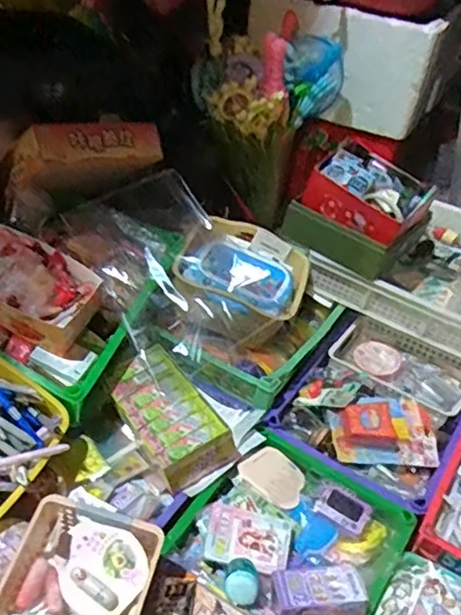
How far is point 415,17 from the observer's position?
1435 millimetres

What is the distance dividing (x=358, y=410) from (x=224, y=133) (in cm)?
70.5

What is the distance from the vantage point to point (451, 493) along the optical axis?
2.941 feet

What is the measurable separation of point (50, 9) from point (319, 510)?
3.450ft

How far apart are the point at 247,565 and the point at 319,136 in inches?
48.73

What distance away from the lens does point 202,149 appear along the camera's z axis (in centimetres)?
115.2

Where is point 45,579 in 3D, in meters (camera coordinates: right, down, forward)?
(-0.229, 0.337, 0.674)

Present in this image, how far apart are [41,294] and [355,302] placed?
0.599 metres

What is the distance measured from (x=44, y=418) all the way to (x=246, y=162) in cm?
84.5

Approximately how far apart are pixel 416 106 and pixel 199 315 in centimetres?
88.6

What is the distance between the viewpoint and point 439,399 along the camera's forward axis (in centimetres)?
111.9

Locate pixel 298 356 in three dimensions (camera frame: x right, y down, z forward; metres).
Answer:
(0.117, 0.090, 1.049)

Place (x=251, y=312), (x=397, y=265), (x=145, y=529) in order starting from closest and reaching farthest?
(x=145, y=529) → (x=251, y=312) → (x=397, y=265)

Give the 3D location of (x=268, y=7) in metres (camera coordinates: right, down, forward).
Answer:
(0.079, -0.692, 1.497)

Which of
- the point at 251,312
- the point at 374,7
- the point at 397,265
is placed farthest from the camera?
the point at 374,7

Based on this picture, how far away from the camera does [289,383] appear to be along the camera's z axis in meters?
1.079

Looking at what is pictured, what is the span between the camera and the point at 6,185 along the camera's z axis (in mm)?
1009

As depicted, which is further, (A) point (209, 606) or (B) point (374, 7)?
(B) point (374, 7)

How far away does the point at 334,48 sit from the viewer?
4.719ft

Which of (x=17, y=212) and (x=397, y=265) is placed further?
(x=397, y=265)

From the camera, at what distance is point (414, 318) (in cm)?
113.8

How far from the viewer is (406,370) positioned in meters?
1.154

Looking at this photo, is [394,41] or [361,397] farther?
[394,41]
